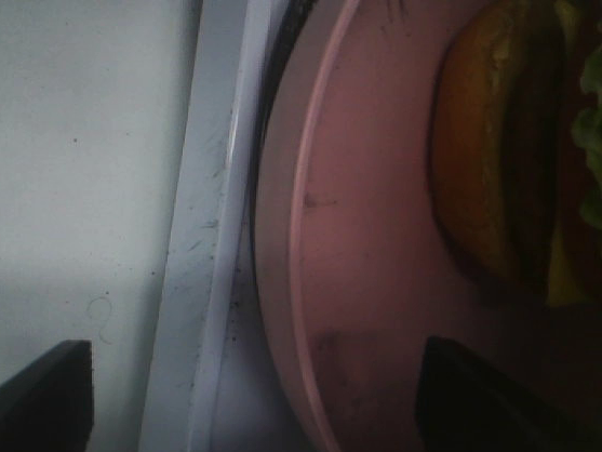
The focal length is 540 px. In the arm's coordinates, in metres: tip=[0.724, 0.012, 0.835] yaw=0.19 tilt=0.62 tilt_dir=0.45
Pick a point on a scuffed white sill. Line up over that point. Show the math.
Scuffed white sill: pixel (203, 271)
Spot straight below the gripper: (114, 285)
Gap right in the picture ≈ 0.014 m
Gap up in the picture ≈ 0.011 m
Picture right, in the arm's axes = (cos(yaw), sin(yaw)) = (cos(0.19), sin(0.19)) = (0.982, 0.189)
Picture up, in the arm's axes = (-sin(yaw), cos(yaw)) = (-0.189, 0.982)
Move = gap right · picture right + gap up · picture up = 0.014 · (0.982, 0.189) + 0.011 · (-0.189, 0.982) = (0.012, 0.013) m
New position = tip + move = (0.724, 0.012) + (0.012, 0.013) = (0.736, 0.025) m
Distance to move = √(0.012² + 0.013²) = 0.018 m
Lined up before moving (within 0.02 m)? 0.018 < 0.02, so yes
